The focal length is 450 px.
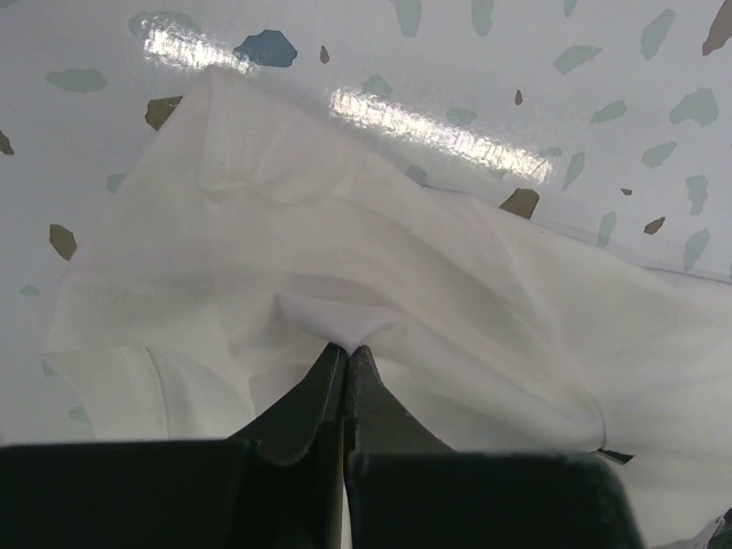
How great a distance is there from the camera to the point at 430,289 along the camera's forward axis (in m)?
0.18

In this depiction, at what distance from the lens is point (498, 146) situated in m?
0.17

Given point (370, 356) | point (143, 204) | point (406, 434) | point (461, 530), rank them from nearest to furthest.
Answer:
point (461, 530), point (406, 434), point (370, 356), point (143, 204)

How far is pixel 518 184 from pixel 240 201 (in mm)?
107

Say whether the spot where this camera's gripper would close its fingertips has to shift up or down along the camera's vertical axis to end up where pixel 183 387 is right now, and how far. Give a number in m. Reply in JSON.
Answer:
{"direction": "down", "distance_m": 0.021}

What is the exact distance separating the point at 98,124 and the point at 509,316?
170mm

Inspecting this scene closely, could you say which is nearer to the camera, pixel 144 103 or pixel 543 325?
pixel 144 103

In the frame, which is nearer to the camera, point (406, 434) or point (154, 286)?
point (406, 434)

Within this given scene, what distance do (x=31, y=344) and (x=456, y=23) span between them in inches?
7.62

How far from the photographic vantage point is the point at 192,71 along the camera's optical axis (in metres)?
0.14

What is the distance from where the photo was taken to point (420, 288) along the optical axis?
184 millimetres

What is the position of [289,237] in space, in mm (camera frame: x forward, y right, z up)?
(168, -31, 15)

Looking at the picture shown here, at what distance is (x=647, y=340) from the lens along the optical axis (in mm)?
212

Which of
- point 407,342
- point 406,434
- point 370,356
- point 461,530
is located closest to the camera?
point 461,530

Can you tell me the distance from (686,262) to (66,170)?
10.07 inches

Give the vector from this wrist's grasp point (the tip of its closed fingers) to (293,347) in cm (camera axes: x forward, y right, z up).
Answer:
(3.9, -2.5, -0.4)

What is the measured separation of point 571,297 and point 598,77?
90 mm

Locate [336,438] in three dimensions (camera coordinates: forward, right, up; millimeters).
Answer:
(74, -6, -27)

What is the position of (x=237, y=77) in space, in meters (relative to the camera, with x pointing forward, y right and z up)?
(0.145, -0.045, 0.066)

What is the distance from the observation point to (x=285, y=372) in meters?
0.19

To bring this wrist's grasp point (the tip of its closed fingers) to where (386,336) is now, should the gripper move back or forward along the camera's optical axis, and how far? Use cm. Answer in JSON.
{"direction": "forward", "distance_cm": 3.7}

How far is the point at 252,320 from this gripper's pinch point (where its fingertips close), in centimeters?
5.1

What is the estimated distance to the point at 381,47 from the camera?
0.492 feet

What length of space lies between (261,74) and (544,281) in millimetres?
138

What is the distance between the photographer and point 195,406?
0.19 meters

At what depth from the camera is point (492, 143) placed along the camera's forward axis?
16.8cm

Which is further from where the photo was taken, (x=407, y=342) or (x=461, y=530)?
(x=407, y=342)
